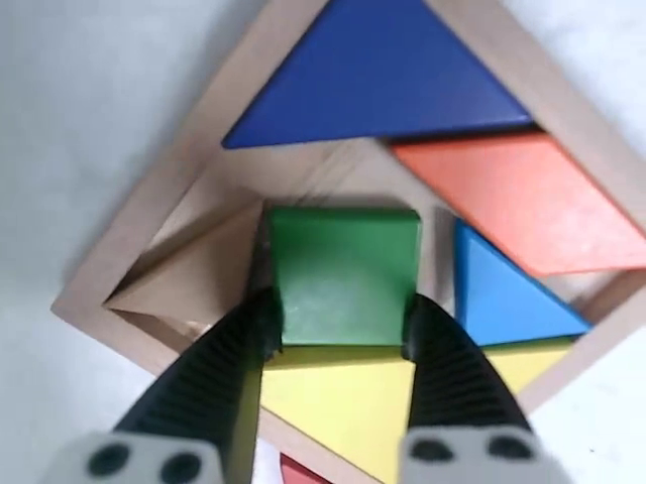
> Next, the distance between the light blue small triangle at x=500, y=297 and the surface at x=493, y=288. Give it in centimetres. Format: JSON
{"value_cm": 0.4}
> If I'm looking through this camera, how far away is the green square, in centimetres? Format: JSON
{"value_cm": 13.0}
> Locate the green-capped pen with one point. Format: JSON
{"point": null}
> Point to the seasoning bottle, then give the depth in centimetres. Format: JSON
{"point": null, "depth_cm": null}
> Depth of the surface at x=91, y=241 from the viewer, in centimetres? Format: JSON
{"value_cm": 13.8}
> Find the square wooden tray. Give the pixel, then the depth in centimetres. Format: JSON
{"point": [151, 192], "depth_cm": 12.1}
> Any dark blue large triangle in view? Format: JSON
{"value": true}
